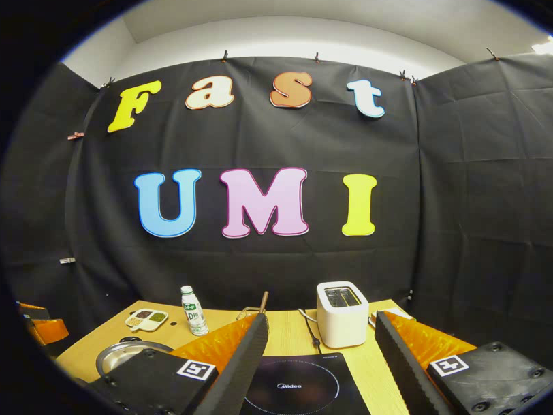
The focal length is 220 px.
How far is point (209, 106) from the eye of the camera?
36.24 inches

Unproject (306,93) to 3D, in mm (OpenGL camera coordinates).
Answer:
(120, 650, -946)

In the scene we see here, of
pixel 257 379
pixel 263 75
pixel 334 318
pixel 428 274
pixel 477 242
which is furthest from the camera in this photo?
pixel 263 75

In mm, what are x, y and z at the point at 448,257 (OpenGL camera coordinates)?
(775, -255, -745)

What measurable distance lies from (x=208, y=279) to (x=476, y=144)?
1401 mm

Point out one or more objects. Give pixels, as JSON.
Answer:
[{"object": "cooktop", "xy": [300, 394]}]

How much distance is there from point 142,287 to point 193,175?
0.664 meters

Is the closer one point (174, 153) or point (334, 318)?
point (334, 318)

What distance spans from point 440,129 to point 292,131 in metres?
0.763

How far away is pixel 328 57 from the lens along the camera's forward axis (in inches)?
38.70

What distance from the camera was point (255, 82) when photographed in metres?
0.938

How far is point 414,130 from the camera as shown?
3.138 ft

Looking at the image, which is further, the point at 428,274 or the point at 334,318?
the point at 428,274

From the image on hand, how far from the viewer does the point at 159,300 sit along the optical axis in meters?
0.874

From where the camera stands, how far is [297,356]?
42.0 centimetres

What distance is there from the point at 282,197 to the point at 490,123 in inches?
40.75

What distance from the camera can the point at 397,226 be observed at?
939 millimetres

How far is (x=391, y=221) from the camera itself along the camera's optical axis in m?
0.938
